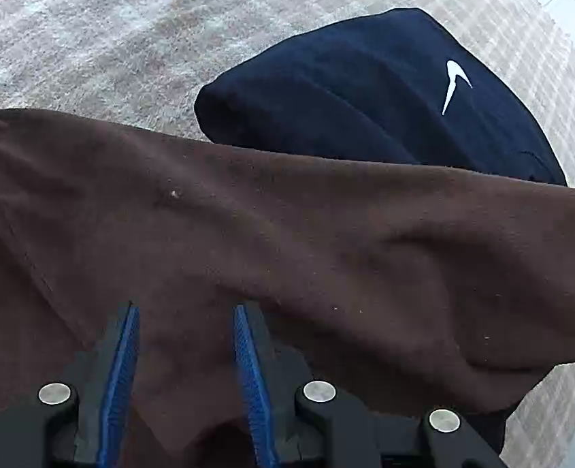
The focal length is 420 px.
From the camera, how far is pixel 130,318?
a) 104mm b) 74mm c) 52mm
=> a)
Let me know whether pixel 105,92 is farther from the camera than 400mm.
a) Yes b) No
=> b)
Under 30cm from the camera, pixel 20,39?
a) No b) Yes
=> b)
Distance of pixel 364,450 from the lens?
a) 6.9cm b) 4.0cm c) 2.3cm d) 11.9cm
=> a)
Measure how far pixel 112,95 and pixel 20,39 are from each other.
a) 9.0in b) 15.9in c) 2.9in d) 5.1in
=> c)
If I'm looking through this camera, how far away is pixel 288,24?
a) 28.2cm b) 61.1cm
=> a)
